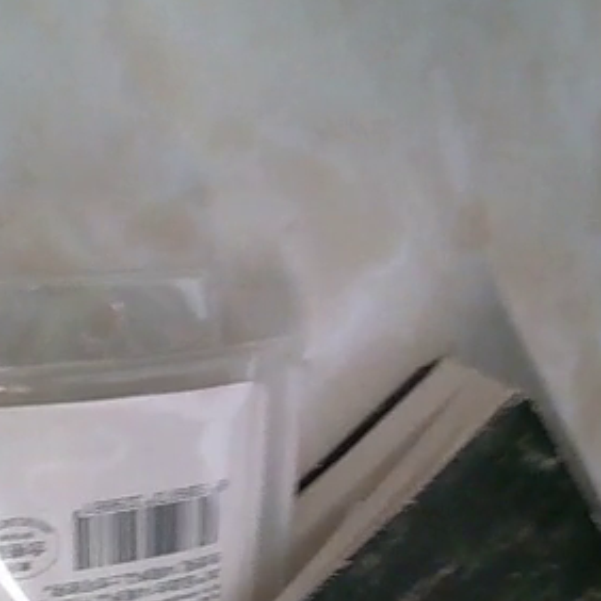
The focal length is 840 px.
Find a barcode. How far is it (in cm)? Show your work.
Location: (154, 529)
Edge pixels: (74, 542), (217, 519)
Size in the image = √((217 − 74)² + (542 − 519)²) = 145 px
Physical size ≈ 3.1 cm
Depth = focal length × physical size ÷ size in the image = 840 × 3.1 ÷ 145 = 18.0 cm
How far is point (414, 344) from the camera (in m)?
0.209
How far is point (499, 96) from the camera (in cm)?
19.8
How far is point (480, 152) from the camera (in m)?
0.200
